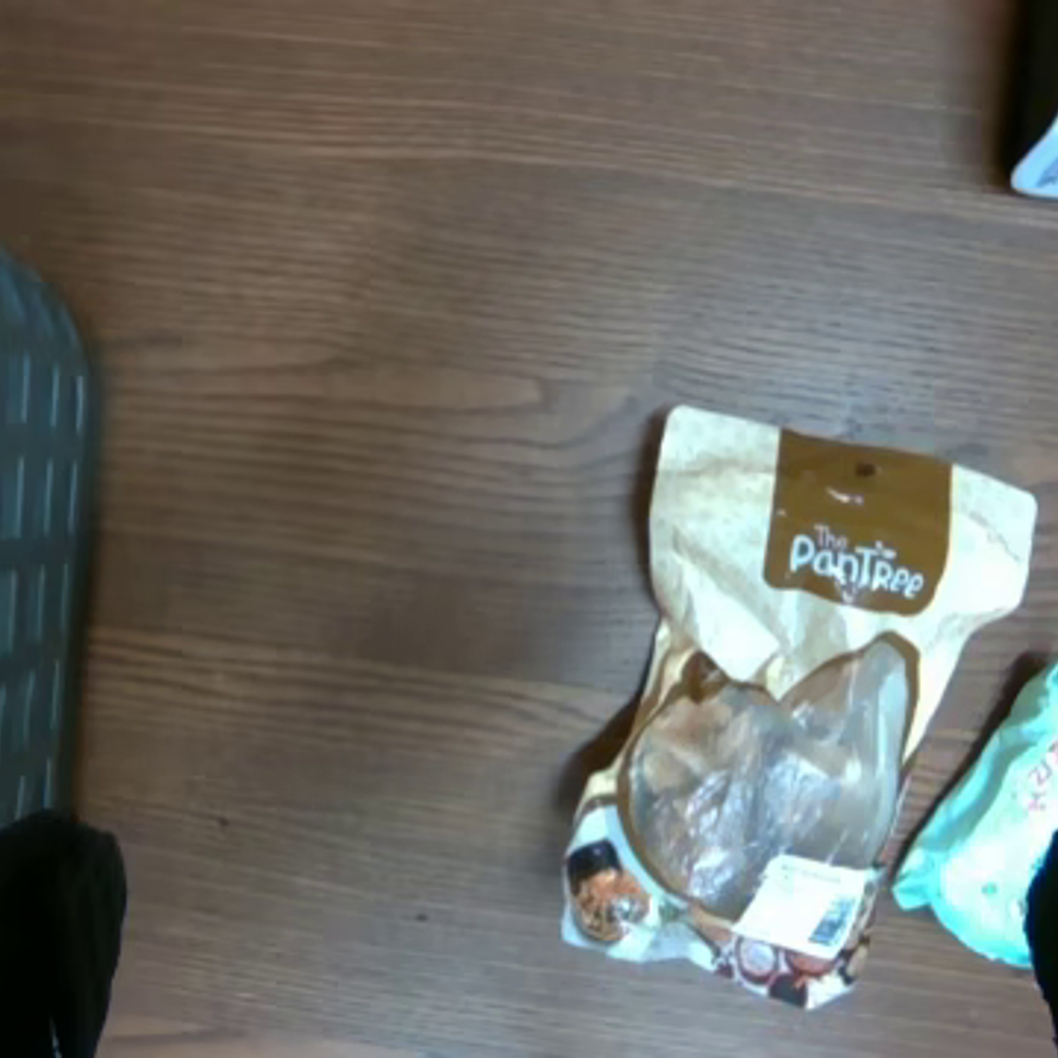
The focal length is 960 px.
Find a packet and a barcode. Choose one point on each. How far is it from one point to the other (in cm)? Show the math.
Packet: at (836, 548), depth ≈ 34.9 cm
Barcode: at (830, 936), depth ≈ 37.4 cm
Difference in the image plane ≈ 15.3 cm
Depth difference = 37.4 − 34.9 = 2.5 cm
Total distance = √(difference in the image plane² + depth difference²) = √(15.3² + 2.5²) = 15.5 cm
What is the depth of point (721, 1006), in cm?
40.0
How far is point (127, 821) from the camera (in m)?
0.40
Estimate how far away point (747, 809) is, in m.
0.37
